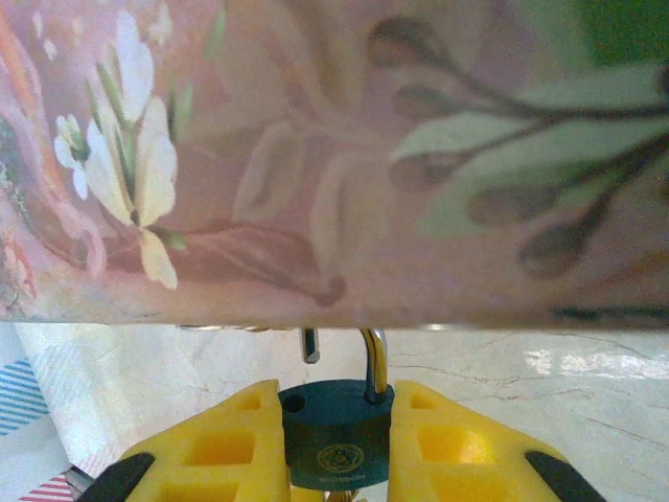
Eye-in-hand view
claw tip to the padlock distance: 1.7cm
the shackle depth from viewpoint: 8.0cm
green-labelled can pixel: green-labelled can not visible
